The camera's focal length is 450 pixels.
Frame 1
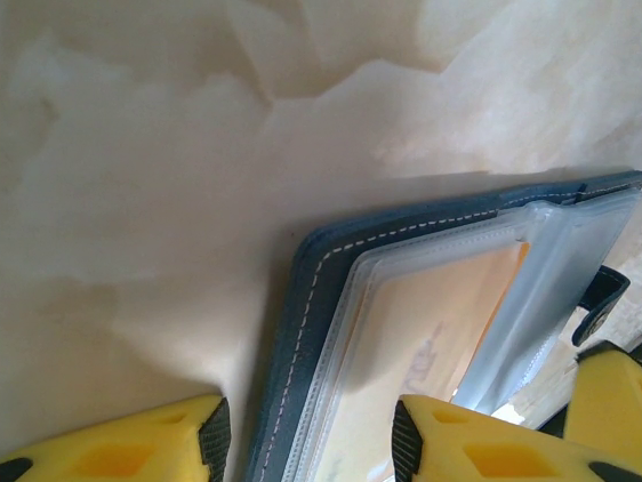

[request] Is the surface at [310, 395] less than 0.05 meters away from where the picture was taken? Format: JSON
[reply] {"value": false}
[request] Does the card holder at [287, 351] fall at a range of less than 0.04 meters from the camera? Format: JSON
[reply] {"value": false}
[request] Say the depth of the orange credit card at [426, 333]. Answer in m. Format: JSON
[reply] {"value_m": 0.103}
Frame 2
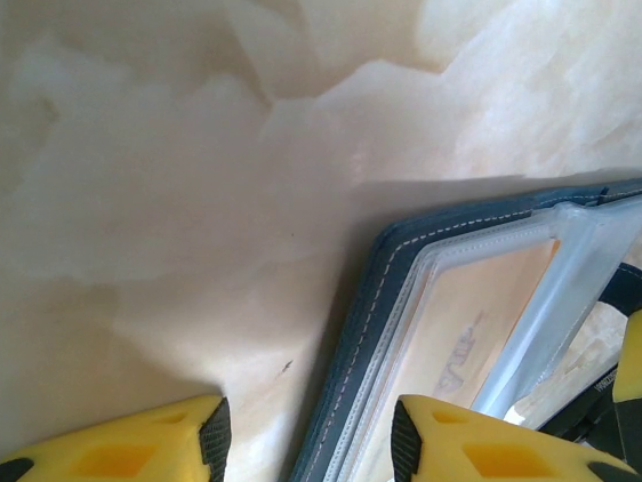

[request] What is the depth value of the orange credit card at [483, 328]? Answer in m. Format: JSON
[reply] {"value_m": 0.121}
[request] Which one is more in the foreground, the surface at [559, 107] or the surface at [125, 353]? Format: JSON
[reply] {"value": "surface at [125, 353]"}
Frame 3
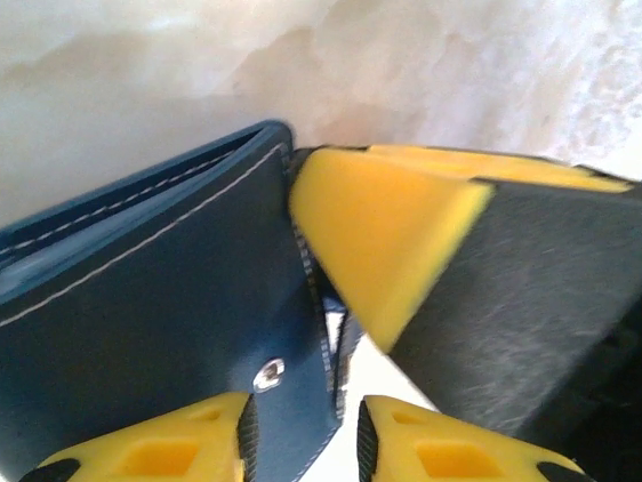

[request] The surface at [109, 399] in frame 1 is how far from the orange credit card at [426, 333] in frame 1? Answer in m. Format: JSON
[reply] {"value_m": 0.067}
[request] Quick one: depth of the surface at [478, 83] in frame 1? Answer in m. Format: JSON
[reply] {"value_m": 0.087}
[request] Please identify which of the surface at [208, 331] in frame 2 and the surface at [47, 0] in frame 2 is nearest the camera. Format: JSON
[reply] {"value": "surface at [47, 0] in frame 2"}
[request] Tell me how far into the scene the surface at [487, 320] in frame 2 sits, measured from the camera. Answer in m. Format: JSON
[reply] {"value_m": 0.120}
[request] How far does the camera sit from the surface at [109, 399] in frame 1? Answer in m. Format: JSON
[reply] {"value_m": 0.072}
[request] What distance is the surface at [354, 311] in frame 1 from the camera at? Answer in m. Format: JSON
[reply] {"value_m": 0.084}
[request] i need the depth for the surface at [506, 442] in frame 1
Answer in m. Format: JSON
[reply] {"value_m": 0.070}
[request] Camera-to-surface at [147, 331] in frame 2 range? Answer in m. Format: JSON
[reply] {"value_m": 0.070}
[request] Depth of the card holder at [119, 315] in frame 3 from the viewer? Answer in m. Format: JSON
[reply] {"value_m": 0.073}
